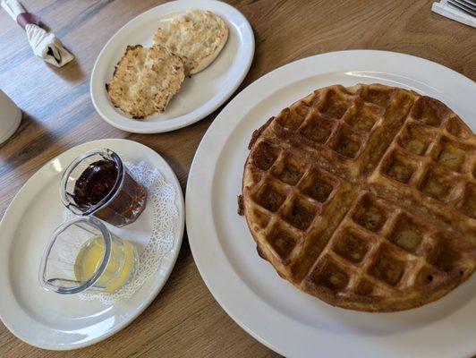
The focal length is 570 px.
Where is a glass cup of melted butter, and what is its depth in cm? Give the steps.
Location: (87, 259)
Edge pixels: (41, 260), (138, 257)
Apparent size = √((138 − 41)² + (260 − 257)²) = 97 px
Real size ≈ 7.7 cm
Distance from the camera = focal length × real size ÷ apparent size = 570 × 7.7 ÷ 97 = 45.2 cm
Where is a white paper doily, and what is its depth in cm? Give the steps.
Location: (135, 231)
Edge pixels: (108, 304), (162, 175)
Apparent size = √((162 − 108)² + (304 − 175)²) = 140 px
Real size ≈ 11.6 cm
Distance from the camera = focal length × real size ÷ apparent size = 570 × 11.6 ÷ 140 = 47.2 cm
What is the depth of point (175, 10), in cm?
62.9
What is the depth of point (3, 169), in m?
0.57
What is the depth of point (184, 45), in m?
0.58
